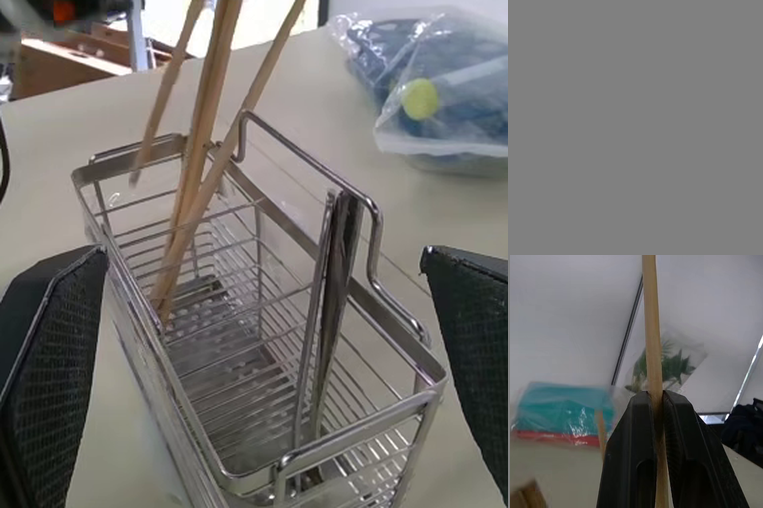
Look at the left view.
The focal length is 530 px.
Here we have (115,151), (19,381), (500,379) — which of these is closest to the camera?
(19,381)

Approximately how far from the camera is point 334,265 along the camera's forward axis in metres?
0.20

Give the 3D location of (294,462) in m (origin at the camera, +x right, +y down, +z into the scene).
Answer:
(0.011, 0.058, 0.152)

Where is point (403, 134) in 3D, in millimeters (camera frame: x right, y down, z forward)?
(132, -106, 483)

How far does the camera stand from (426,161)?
554 millimetres

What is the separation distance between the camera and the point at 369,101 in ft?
2.28

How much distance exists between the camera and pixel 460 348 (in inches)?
3.65

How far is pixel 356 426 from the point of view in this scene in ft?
0.54

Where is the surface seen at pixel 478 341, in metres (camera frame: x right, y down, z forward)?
(0.034, 0.013, 0.087)

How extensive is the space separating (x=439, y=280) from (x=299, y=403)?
13.7 cm

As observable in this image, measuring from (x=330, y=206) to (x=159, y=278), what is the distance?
0.14 m

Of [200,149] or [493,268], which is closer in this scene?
[493,268]

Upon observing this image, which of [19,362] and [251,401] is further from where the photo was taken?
[251,401]

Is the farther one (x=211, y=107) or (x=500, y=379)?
(x=211, y=107)

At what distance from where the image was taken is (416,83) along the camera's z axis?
0.50m

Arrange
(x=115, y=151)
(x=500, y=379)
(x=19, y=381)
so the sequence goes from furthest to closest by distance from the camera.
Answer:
1. (x=115, y=151)
2. (x=500, y=379)
3. (x=19, y=381)

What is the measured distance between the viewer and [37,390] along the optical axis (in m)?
0.06

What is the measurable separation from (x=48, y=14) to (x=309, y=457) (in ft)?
0.71

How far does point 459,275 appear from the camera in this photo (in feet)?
0.31

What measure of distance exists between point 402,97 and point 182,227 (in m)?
0.29

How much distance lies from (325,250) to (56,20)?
16.4 centimetres

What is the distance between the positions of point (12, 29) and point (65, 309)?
22.5cm

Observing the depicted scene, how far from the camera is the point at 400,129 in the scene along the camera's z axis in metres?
0.48
